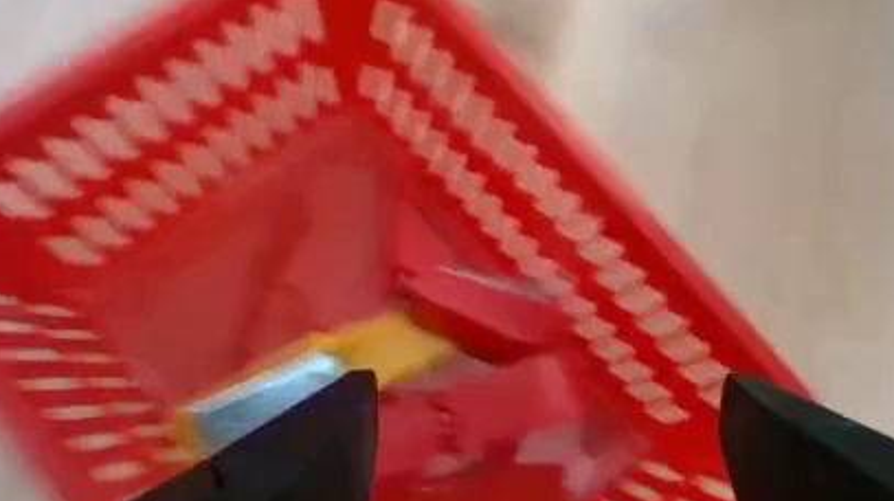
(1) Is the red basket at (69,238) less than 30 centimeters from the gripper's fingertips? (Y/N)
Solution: Y
